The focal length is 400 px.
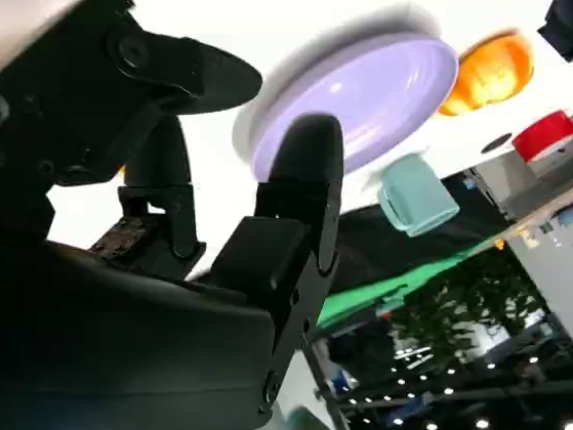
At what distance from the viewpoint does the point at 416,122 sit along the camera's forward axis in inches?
15.90

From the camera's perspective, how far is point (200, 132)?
0.294 metres

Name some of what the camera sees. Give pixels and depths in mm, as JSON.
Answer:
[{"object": "plate", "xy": [364, 95], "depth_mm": 351}]

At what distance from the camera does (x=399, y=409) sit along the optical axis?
12.924ft

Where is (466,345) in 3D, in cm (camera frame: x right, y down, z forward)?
(148.7, 108.0, 329.9)

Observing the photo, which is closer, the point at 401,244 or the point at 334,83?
the point at 334,83

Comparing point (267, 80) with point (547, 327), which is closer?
point (267, 80)

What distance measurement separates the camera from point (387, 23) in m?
0.284

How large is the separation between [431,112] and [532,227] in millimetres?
2425

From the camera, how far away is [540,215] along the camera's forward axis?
2.022 m

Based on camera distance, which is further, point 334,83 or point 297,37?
point 334,83

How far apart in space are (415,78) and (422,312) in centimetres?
336.0

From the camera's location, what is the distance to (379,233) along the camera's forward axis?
981 mm

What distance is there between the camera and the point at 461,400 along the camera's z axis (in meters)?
3.690

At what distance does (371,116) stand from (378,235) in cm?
62.0

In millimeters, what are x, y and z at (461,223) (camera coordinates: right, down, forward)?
(483, 24, 1110)

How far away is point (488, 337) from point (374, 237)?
2.843 meters

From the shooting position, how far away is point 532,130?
0.698 meters
